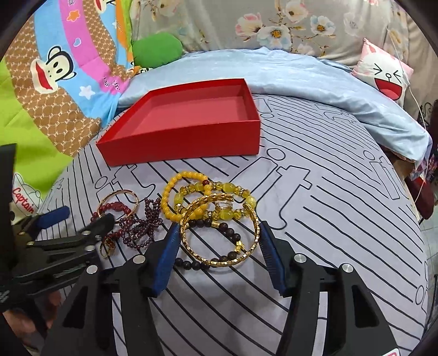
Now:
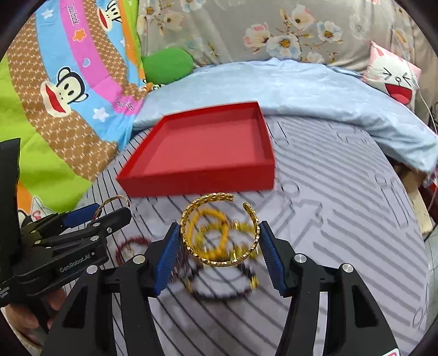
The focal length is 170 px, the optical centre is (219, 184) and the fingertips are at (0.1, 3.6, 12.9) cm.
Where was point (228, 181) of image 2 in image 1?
[211, 142]
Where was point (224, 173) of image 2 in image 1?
[207, 132]
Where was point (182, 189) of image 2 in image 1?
[163, 153]
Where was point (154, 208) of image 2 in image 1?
[133, 174]
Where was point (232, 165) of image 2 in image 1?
[215, 123]
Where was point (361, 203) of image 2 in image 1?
[350, 173]
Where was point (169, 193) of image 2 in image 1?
[149, 159]
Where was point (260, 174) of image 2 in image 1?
[244, 134]
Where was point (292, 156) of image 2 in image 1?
[278, 128]
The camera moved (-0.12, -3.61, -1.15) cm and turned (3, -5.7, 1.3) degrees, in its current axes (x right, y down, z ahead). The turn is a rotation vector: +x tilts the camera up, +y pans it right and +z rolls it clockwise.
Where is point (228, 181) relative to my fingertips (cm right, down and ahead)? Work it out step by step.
Match in image 1: (211, 142)
Lens distortion: small
Corrected for the turn = (211, 142) rotated by (-3, 5.7, -1.3) degrees = (227, 151)
Disparity in y = 151 - 181 = -30 px
Pixels from centre = 151 - 184 = -33 px
Depth = (focal length · move down - pixels from centre · move ahead) / disparity = (170 · (-3.61) - (-33) · (-1.15)) / (-30) = (-613.7 - 37.95) / (-30) = -651.65 / (-30) = 21.7 cm
Right of the camera = (x - centre x) · depth / focal length = (228 - 219) · 21.7 / 170 = 1.1 cm
Down from the camera = (y - centre y) · depth / focal length = (181 - 184) · 21.7 / 170 = -0.4 cm
From the fingertips = (right, down, depth) - fingertips = (1.1, -0.4, 21.7) - (0.1, 3.6, 12.9) = (1.0, -4.0, 8.8) cm
If I closed now, would that point be between the fingertips? no
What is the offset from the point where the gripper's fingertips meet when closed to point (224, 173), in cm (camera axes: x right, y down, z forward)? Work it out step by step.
Match in image 1: (207, 132)
Lens distortion: small
Corrected for the turn = (207, 132) rotated by (-3, 5.7, -1.3) degrees = (223, 142)
Disparity in y = 142 - 173 = -31 px
Pixels from centre = 142 - 184 = -42 px
Depth = (focal length · move down - pixels from centre · move ahead) / disparity = (170 · (-3.61) - (-42) · (-1.15)) / (-31) = (-613.7 - 48.3) / (-31) = -662 / (-31) = 21.4 cm
Right of the camera = (x - centre x) · depth / focal length = (224 - 219) · 21.4 / 170 = 0.6 cm
Down from the camera = (y - centre y) · depth / focal length = (173 - 184) · 21.4 / 170 = -1.4 cm
From the fingertips = (right, down, depth) - fingertips = (0.6, -1.4, 21.4) - (0.1, 3.6, 12.9) = (0.5, -5.0, 8.5) cm
If I closed now, would that point be between the fingertips? no
